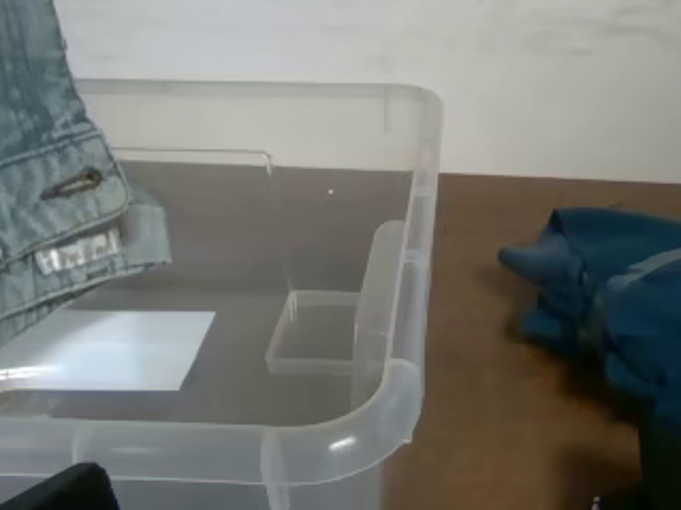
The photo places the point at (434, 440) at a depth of 33.9 cm.
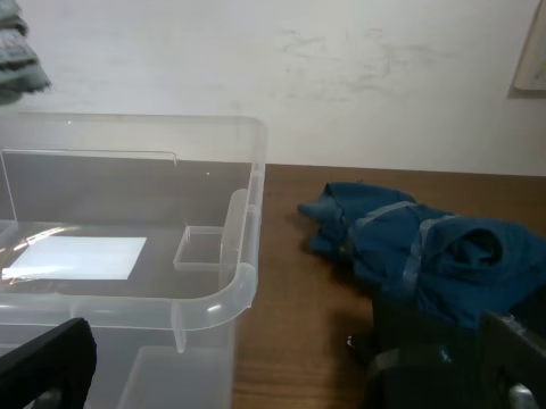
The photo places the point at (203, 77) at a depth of 56.7 cm.
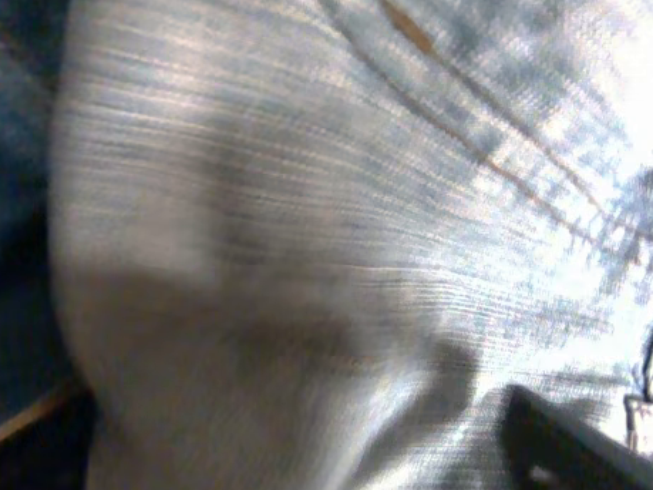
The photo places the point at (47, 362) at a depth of 7.7 cm.
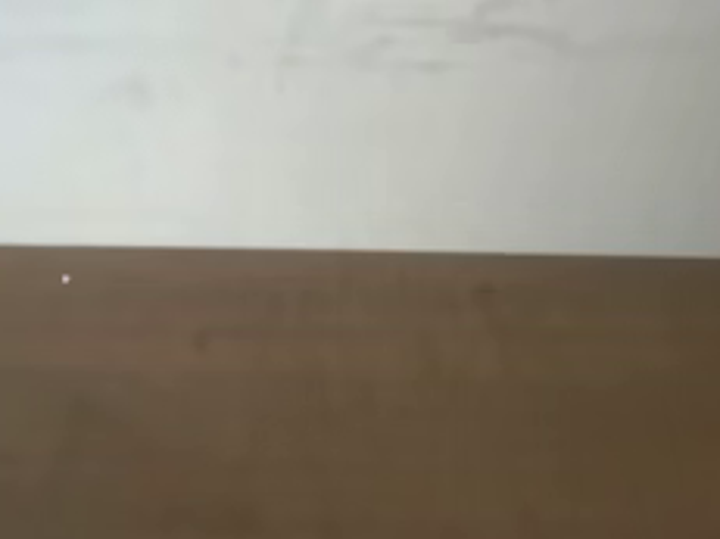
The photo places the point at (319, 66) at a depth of 59.3 cm.
